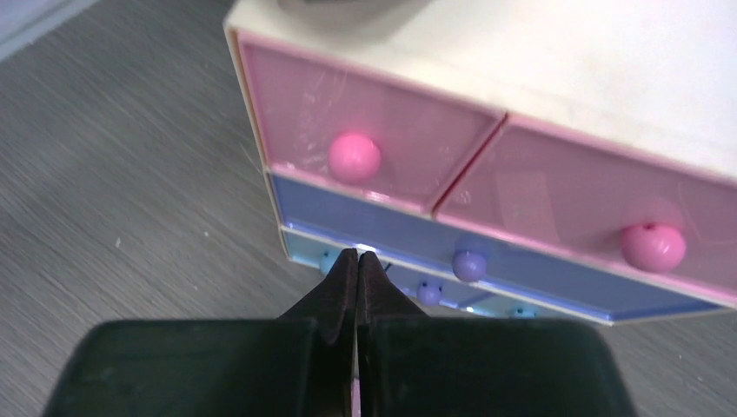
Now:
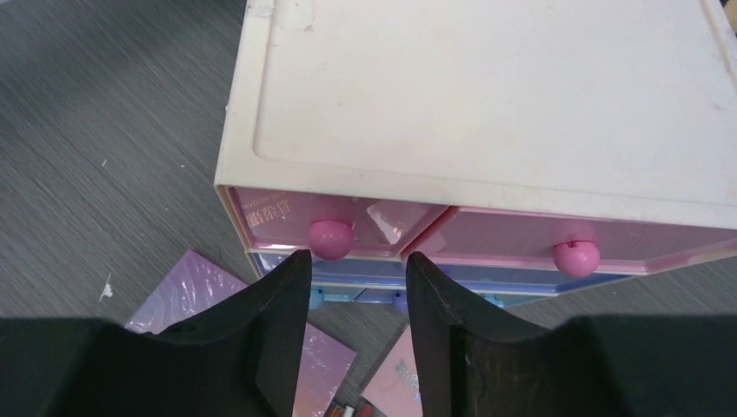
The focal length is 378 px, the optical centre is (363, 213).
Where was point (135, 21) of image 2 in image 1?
[129, 72]
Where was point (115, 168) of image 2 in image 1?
[131, 248]
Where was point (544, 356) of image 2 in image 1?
on the gripper
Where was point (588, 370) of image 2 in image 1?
on the gripper
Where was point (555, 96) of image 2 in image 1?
out of view
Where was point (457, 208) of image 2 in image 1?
moved
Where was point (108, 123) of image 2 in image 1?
[116, 196]
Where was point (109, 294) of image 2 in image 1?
hidden
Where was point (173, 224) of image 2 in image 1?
[206, 305]
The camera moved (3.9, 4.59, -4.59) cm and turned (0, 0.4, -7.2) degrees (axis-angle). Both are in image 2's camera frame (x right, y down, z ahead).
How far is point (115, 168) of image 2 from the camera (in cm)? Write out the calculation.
In image 1: (131, 248)
Lens distortion: small
With the camera's turn undone = (131, 248) rotated by (0, -0.4, 7.2) degrees = (125, 219)
Shift in y = 219 - 168 = 51 px
Pixels from centre = 219 - 213 = 6 px
Depth = (focal length · move down - pixels from centre · move ahead) / shift = (378 · 4.59 - 6 · (-4.59)) / 51 = (1735.02 - (-27.54)) / 51 = 1762.56 / 51 = 34.6 cm
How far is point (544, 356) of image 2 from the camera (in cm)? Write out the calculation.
In image 1: it moves with the camera, so can't triangulate
Depth by eye ≈ 4.2 cm
